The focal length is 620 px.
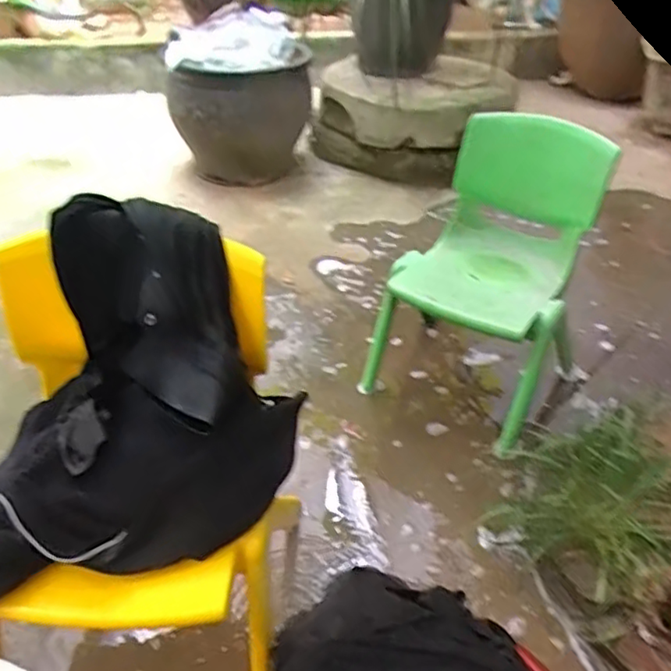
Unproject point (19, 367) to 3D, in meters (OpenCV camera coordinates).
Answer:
(-0.633, 0.063, 1.236)

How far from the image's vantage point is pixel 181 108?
5.391ft

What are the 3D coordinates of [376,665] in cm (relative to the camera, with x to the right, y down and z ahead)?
(3.6, 28.9, 54.1)

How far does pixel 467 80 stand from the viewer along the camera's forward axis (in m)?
1.765

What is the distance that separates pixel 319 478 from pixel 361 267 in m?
0.645

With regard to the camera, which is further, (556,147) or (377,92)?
(377,92)

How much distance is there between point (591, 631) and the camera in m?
0.795

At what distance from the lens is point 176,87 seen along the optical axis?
1660 millimetres

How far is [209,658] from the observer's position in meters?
0.794

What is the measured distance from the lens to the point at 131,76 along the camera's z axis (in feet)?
7.936

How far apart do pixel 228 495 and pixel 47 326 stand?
277mm

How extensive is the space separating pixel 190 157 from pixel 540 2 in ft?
4.394

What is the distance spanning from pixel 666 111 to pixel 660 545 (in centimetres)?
164.6

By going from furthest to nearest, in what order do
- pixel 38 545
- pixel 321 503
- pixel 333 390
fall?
pixel 333 390 > pixel 321 503 > pixel 38 545

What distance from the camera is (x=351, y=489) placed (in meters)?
1.016

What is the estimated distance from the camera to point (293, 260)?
1.537 m

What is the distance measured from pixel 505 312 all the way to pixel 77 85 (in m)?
2.144

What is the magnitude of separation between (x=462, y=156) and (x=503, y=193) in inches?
3.89

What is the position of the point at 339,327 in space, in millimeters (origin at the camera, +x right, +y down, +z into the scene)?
(9, -18, 1364)

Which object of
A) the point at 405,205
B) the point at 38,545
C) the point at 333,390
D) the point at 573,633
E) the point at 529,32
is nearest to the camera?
the point at 38,545

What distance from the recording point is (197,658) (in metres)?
0.794

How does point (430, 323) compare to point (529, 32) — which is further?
point (529, 32)

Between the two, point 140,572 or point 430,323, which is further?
point 430,323
